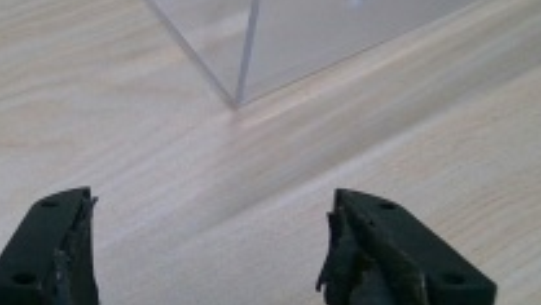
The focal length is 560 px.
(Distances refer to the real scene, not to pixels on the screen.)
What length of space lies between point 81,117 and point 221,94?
4.7cm

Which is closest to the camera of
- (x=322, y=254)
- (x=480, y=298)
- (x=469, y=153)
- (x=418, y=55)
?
(x=480, y=298)

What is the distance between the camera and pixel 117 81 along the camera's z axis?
0.186 meters

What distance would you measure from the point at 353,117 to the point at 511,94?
0.056 m

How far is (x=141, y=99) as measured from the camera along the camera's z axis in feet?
0.600

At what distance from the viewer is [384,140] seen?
0.188 meters

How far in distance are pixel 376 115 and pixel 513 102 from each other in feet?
0.155

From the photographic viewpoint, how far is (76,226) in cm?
8.8

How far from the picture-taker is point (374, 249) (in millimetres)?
93

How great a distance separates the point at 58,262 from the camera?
0.076m

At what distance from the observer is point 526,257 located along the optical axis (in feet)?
0.566

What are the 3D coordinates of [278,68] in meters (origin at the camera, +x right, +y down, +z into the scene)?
(0.001, -0.026, 0.181)

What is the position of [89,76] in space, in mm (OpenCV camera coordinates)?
(-61, -26, 185)

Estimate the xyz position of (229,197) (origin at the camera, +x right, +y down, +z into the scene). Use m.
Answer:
(-0.013, 0.013, 0.167)

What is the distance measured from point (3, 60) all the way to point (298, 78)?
10.1 cm

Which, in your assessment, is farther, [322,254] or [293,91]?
[293,91]

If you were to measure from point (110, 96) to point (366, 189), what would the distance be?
86 millimetres

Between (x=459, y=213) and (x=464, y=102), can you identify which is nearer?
(x=459, y=213)

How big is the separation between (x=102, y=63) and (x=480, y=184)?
12.7 centimetres

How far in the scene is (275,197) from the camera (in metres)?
0.170

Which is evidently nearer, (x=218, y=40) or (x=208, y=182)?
(x=208, y=182)

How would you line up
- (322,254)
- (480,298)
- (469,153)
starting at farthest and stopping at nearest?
1. (469,153)
2. (322,254)
3. (480,298)

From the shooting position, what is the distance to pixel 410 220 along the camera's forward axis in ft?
0.314
